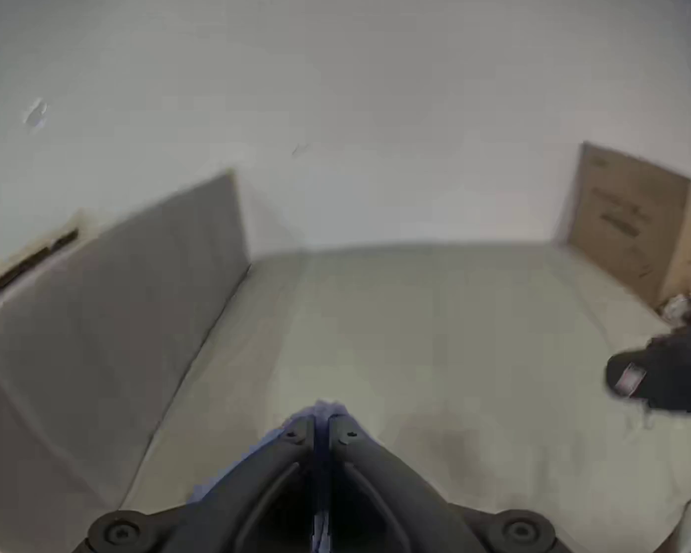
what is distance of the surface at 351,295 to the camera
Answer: 80.8 centimeters or so.
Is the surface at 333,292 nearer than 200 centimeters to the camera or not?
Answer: yes
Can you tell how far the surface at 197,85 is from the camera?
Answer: Approximately 81.8 centimeters.
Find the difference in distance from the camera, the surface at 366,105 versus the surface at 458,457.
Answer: Estimated 54.5 centimeters.
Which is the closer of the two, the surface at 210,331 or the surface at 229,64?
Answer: The closer one is the surface at 210,331.
